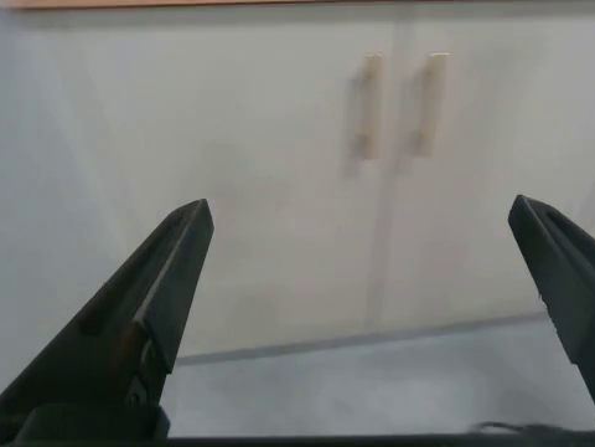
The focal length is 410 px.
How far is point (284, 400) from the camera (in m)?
0.872
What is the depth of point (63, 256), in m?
0.589
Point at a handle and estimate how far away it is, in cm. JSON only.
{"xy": [435, 62], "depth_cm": 52.6}
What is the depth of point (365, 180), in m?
0.629
